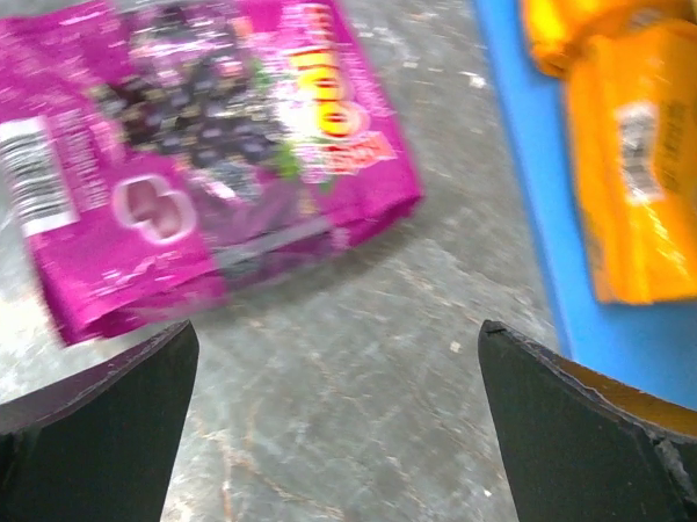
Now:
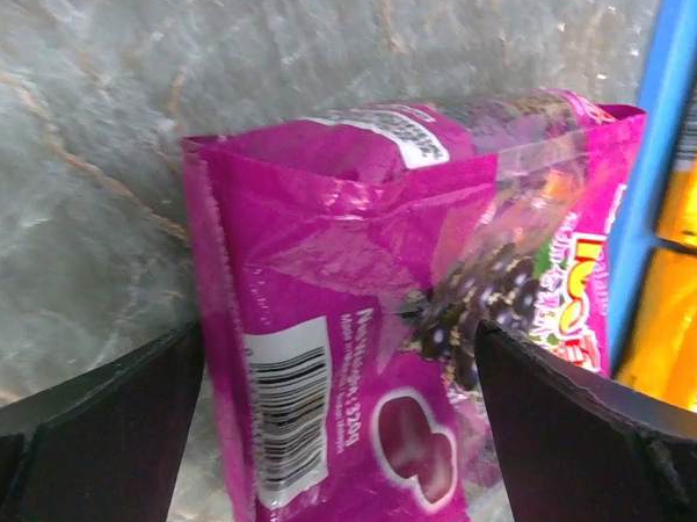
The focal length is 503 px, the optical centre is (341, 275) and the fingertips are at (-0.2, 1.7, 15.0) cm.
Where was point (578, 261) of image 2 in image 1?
[303, 70]
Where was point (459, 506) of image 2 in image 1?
[196, 243]
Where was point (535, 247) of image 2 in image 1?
[236, 62]
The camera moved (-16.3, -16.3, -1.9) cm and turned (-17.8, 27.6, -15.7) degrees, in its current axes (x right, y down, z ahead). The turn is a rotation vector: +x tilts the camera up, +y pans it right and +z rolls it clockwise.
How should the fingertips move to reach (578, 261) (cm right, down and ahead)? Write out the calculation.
In image 1: (303, 70)
Lens distortion: small
With the camera's turn undone = (303, 70) rotated by (17.8, -27.6, 15.7) degrees = (101, -249)
Disparity in y = -249 - 261 = -510 px
Pixels from centre = -249 - 275 = -524 px
Depth = (focal length × move down - pixels from centre × move ahead) / disparity = (503 × (-16.3) - (-524) × (-1.9)) / (-510) = (-8198.9 - 995.6) / (-510) = -9194.5 / (-510) = 18.0 cm
Right of the camera = (x - centre x) × depth / focal length = (578 - 341) × 18.0 / 503 = 8.5 cm
Down from the camera = (y - centre y) × depth / focal length = (261 - 275) × 18.0 / 503 = -0.5 cm
Offset = (right, down, depth) - fingertips = (8.5, -0.5, 18.0) - (-0.2, 1.7, 15.0) = (8.7, -2.2, 3.0) cm
Between the fingers? no
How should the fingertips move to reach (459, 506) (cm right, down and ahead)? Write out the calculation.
In image 1: (196, 243)
Lens distortion: small
With the camera's turn undone = (196, 243) rotated by (17.8, -27.6, 15.7) degrees = (-124, -67)
Disparity in x = -124 - 459 = -583 px
Pixels from centre = -124 - 341 = -465 px
Depth = (focal length × move right - pixels from centre × move ahead) / disparity = (503 × (-16.3) - (-465) × (-1.9)) / (-583) = (-8198.9 - 883.5) / (-583) = -9082.4 / (-583) = 15.6 cm
Right of the camera = (x - centre x) × depth / focal length = (459 - 341) × 15.6 / 503 = 3.7 cm
Down from the camera = (y - centre y) × depth / focal length = (506 - 275) × 15.6 / 503 = 7.2 cm
Offset = (right, down, depth) - fingertips = (3.7, 7.2, 15.6) - (-0.2, 1.7, 15.0) = (3.9, 5.5, 0.6) cm
Between the fingers? no
